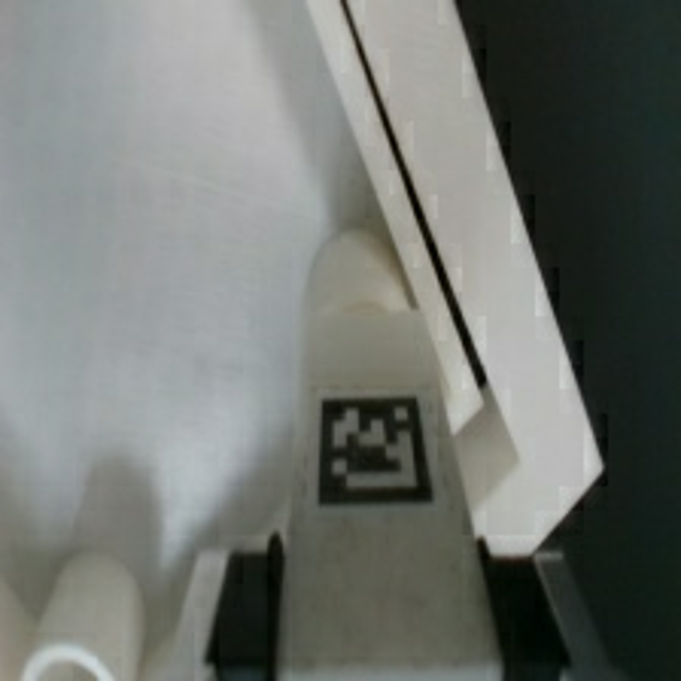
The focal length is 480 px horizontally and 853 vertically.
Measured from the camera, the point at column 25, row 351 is 155 mm away.
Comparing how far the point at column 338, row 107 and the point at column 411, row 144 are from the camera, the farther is the point at column 338, row 107.
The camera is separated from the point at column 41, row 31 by 134 mm.
